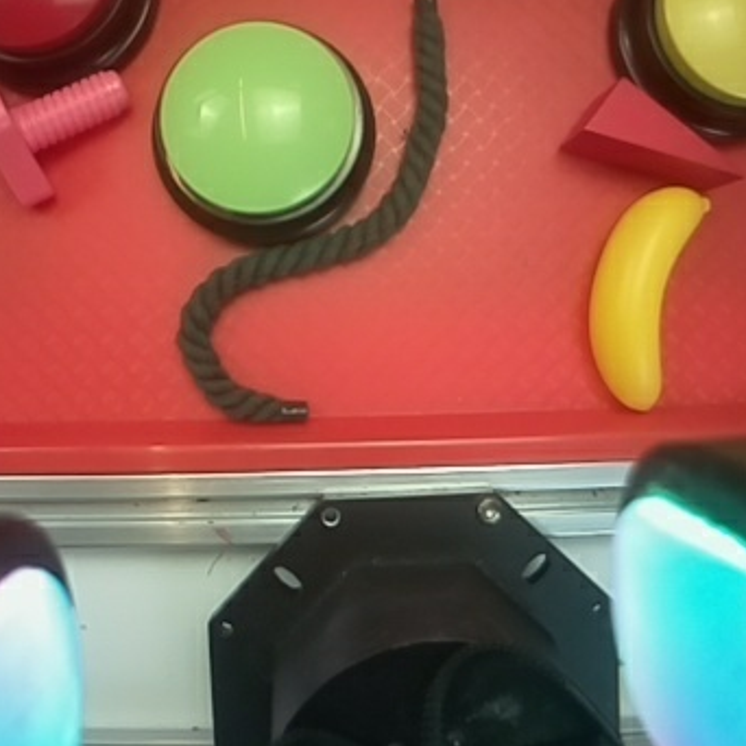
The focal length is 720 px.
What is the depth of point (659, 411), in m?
0.28
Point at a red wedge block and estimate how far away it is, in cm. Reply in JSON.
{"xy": [642, 138], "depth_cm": 26.3}
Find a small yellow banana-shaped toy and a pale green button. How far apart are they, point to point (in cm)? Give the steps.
Small yellow banana-shaped toy: pixel (646, 297), depth ≈ 26.6 cm
Pale green button: pixel (262, 118), depth ≈ 25.3 cm
Offset in the image plane ≈ 15.4 cm
Depth offset = 26.6 - 25.3 = 1.3 cm
Straight-line distance = √(offset in the image plane² + depth offset²) = √(15.4² + 1.3²) = 15.5 cm
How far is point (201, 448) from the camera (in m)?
0.27
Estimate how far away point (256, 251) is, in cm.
28.6
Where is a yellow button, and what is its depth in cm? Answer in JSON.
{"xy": [740, 16], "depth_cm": 25.8}
